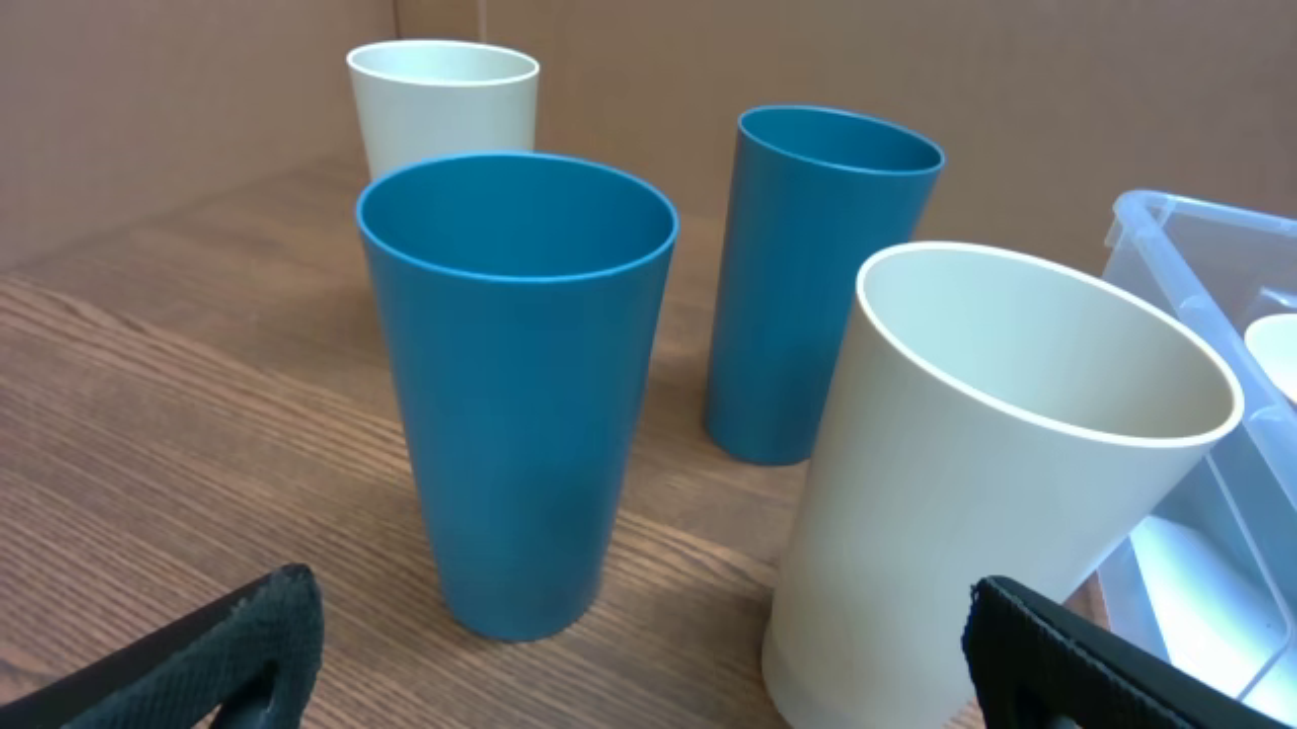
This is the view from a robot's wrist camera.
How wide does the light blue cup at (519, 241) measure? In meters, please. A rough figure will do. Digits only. 0.07
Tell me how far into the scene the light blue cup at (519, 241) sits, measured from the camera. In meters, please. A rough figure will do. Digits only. 0.24
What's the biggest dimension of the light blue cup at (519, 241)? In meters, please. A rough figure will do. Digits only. 0.16
